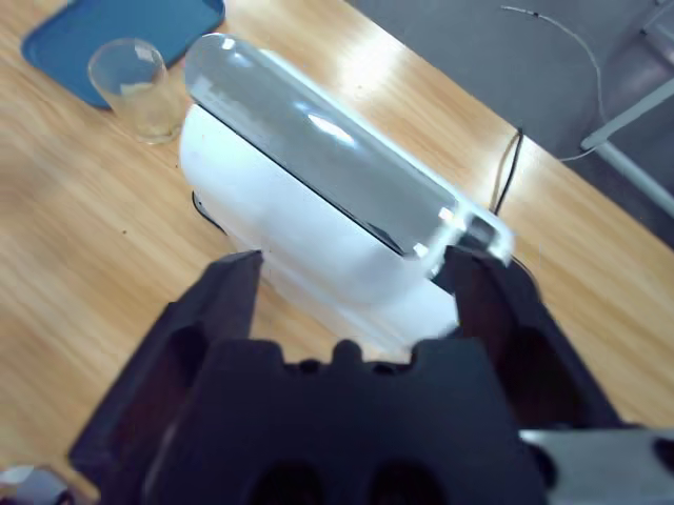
(1) I want to know how far point (533,51) is from the camera.
[1] 29.4 inches [2] 62.5 inches [3] 13.8 inches [4] 6.5 inches
Solution: 2
(2) Assess if point (285,236) is at a larger distance from the camera than point (31,63).
[1] No [2] Yes
Solution: 1
(3) Calculate the distance from point (531,75) to point (31,63).
[1] 47.3 inches [2] 74.8 inches
Solution: 2
